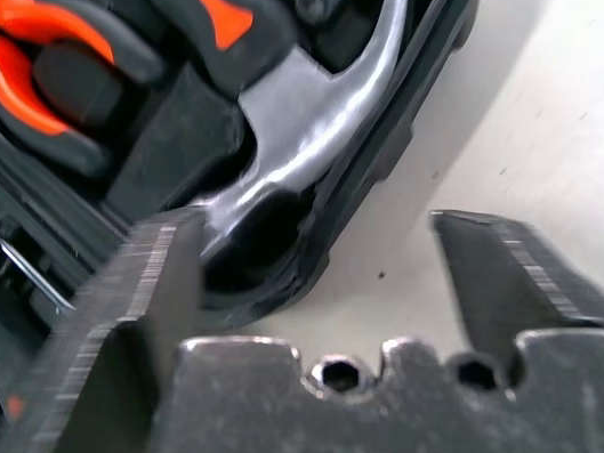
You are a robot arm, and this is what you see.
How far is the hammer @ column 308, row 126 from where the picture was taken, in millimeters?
118 millimeters
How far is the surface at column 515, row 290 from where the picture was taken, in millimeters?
73 millimeters
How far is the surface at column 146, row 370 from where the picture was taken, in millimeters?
67 millimeters
